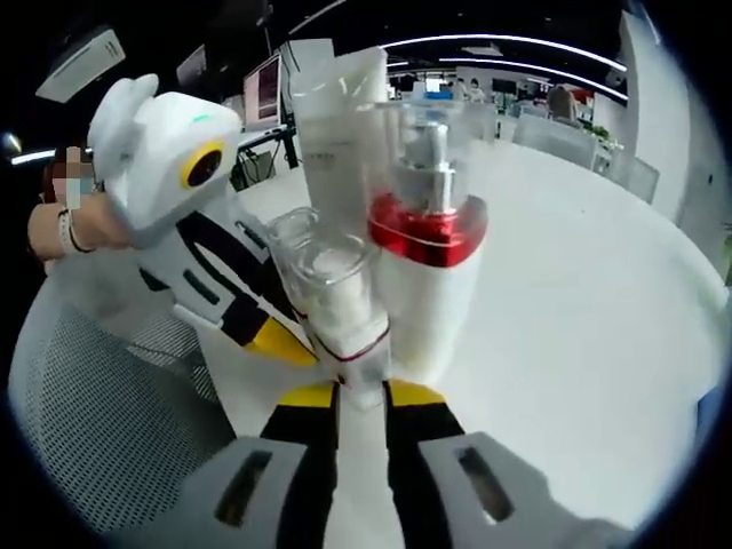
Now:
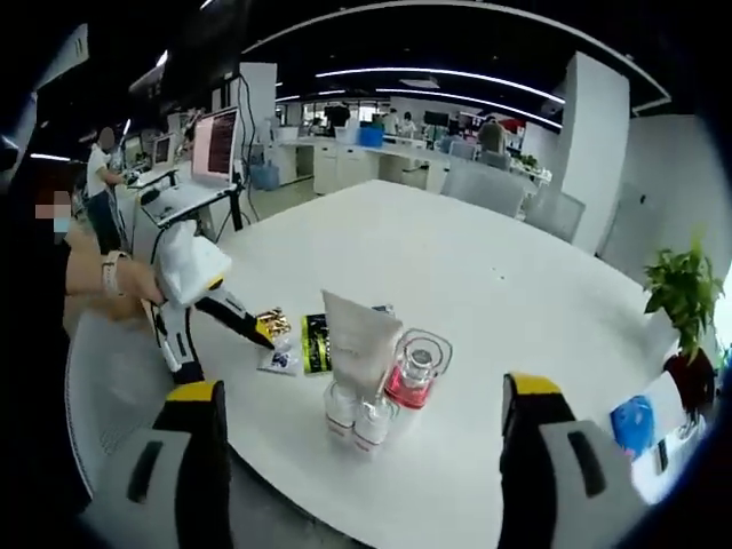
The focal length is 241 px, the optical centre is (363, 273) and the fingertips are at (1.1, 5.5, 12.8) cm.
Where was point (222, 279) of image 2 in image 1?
[219, 154]
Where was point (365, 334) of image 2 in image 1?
[341, 114]
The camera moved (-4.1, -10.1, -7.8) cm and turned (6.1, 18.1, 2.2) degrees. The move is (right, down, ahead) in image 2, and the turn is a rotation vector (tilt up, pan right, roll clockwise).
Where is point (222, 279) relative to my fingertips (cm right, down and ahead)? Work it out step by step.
In image 1: (219, 154)
Lens distortion: too large to triangulate
Estimated depth ≈ 22.2 cm
Right of the camera ≈ -14.8 cm
Down from the camera ≈ 0.7 cm
From the fingertips = (right, down, depth) − fingertips = (-14.8, 0.7, 22.2) − (1.1, 5.5, 12.8) = (-15.9, -4.8, 9.4) cm
Between the fingers? no
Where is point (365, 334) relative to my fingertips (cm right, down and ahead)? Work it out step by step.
In image 1: (341, 114)
Lens distortion: too large to triangulate
Estimated depth ≈ 16.2 cm
Right of the camera = (x − centre x) × depth / focal length = (365 − 363) × 16.2 / 241 = 0.1 cm
Down from the camera = (y − centre y) × depth / focal length = (334 − 273) × 16.2 / 241 = 4.1 cm
From the fingertips = (right, down, depth) − fingertips = (0.1, 4.1, 16.2) − (1.1, 5.5, 12.8) = (-1.0, -1.4, 3.4) cm
Between the fingers? no
